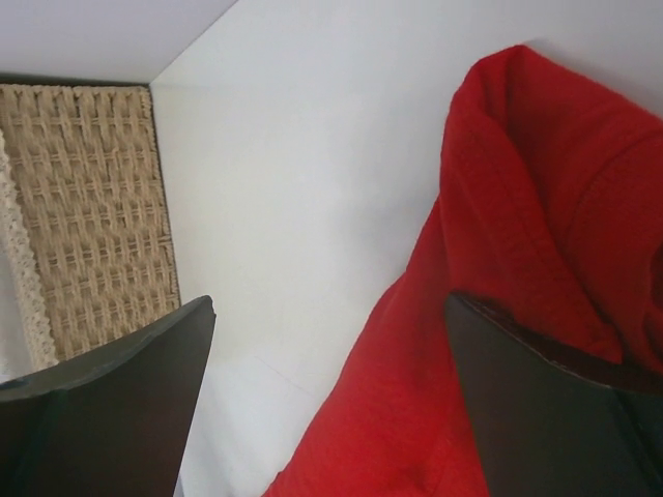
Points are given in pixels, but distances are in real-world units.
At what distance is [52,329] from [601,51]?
49.7 centimetres

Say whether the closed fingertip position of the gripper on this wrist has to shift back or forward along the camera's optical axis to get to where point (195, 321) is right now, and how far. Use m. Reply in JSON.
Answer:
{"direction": "back", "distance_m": 0.021}

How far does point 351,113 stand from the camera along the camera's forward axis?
0.184 meters

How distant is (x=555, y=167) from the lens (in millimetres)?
104

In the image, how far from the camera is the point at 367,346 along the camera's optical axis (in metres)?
0.173

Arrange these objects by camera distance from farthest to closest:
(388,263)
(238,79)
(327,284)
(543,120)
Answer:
1. (238,79)
2. (327,284)
3. (388,263)
4. (543,120)

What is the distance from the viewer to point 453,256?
0.417 feet

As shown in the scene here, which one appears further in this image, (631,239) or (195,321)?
(195,321)

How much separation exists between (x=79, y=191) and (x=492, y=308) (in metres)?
0.435

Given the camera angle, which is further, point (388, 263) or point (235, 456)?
point (235, 456)

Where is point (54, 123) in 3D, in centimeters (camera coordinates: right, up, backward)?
(-27.5, 12.9, -39.5)

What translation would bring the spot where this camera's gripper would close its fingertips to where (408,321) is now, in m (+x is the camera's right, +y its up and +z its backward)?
(0.030, -0.008, -0.004)

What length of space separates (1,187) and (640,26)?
1.548ft

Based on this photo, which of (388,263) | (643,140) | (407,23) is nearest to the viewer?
(643,140)

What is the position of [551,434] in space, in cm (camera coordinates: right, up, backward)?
(4.3, -3.5, -7.9)

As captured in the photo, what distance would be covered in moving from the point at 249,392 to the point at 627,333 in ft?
1.044

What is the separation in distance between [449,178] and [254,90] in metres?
0.175

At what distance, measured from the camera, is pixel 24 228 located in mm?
389

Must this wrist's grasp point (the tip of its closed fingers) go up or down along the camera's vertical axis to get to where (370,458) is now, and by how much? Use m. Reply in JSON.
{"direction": "down", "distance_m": 0.074}

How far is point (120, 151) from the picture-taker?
0.434 metres

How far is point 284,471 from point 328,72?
0.251m

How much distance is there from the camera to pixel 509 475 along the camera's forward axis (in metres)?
0.098

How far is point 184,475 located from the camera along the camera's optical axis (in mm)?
693

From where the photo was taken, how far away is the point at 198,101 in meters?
0.334

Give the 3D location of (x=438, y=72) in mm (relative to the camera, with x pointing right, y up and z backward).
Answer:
(38, 64, -143)

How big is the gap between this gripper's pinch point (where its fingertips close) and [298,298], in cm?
10.8

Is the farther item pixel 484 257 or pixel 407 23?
pixel 407 23
